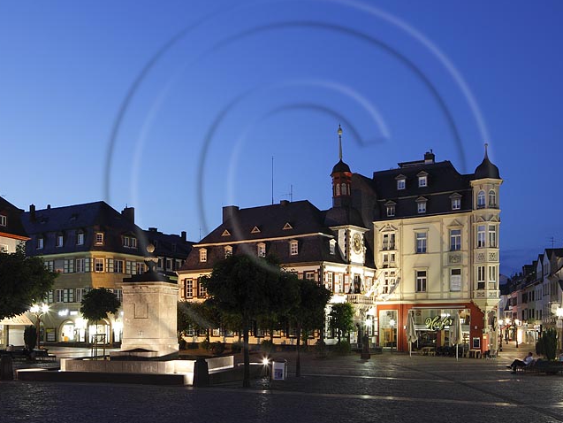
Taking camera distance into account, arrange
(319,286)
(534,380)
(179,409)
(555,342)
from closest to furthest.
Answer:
(179,409) < (534,380) < (555,342) < (319,286)

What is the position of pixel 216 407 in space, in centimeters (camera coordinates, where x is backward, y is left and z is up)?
(-2424, 182, -553)

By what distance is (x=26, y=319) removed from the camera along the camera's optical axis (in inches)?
3001

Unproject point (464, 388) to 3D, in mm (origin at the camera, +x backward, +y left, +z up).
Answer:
(-33730, -7246, -6977)

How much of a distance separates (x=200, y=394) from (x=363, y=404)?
631cm

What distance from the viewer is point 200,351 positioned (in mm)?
50294

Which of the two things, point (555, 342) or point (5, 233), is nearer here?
point (555, 342)

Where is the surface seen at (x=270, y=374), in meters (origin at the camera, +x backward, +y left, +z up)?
(-40.22, 0.49, -7.66)

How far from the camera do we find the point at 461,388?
33200mm

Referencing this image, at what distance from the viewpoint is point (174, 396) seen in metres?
27.9

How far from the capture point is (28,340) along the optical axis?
56.6m

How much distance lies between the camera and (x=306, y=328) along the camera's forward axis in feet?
232

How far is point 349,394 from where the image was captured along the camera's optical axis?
1169 inches

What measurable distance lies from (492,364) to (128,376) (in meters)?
32.2

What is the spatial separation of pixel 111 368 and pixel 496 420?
58.6 feet

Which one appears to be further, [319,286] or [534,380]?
[319,286]

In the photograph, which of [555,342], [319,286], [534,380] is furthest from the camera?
[319,286]

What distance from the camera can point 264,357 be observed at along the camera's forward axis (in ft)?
140

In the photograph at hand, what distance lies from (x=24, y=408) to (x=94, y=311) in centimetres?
5698

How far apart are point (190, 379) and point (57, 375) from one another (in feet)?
20.2

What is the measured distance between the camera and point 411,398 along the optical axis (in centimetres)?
2798

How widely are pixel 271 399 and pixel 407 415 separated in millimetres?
6054
